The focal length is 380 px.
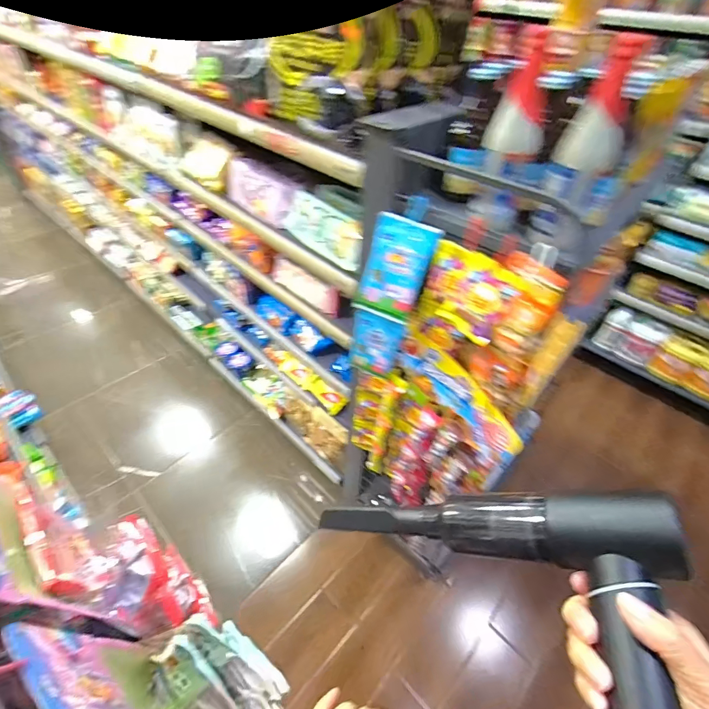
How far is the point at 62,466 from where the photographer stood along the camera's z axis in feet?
4.531

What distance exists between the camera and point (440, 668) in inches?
46.58

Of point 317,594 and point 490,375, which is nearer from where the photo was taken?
point 490,375

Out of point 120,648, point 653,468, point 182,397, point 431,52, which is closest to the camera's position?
point 120,648

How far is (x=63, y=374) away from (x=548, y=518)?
206.1cm

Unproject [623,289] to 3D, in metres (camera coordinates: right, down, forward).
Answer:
(1.159, -0.279, 1.658)

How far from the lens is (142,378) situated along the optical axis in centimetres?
178.8

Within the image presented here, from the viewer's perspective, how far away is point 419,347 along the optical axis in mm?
701

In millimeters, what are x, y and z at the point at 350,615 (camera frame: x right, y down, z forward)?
(-11, 831, 1226)

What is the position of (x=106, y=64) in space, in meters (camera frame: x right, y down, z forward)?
(-0.747, -0.875, 1.160)

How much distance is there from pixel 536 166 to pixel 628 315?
159.0cm

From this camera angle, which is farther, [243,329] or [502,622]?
[243,329]

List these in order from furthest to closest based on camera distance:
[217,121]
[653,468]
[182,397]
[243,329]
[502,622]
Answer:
[182,397], [653,468], [243,329], [502,622], [217,121]

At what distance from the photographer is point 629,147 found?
61.6 centimetres

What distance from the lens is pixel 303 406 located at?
1.342 m

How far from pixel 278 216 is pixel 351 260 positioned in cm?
26.0

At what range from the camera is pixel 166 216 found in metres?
1.363

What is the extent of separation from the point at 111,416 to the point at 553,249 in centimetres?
180.8

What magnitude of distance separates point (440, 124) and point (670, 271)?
154.2 cm

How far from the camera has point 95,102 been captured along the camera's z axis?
4.238 feet

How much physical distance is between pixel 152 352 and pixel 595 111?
7.292 feet

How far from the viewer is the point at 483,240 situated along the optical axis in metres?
0.550

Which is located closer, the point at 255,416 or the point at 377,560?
the point at 377,560
